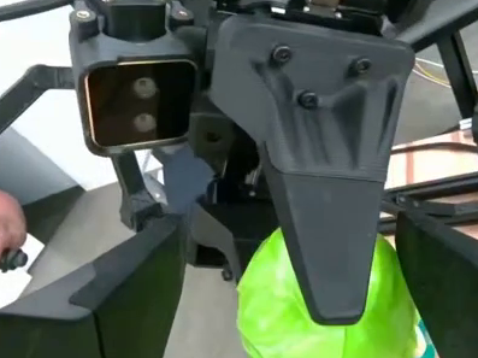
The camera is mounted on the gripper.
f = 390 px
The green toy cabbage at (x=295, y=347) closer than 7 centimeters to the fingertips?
Yes.
